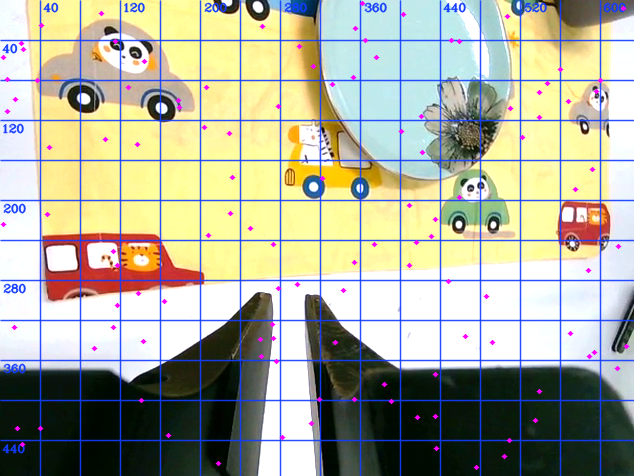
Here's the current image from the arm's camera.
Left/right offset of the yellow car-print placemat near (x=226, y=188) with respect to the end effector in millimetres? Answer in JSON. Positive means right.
{"right_mm": -47}

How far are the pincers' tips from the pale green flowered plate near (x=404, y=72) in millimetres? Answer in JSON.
{"result_mm": 272}

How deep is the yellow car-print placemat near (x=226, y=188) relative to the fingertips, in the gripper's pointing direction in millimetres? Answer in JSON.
{"result_mm": 140}

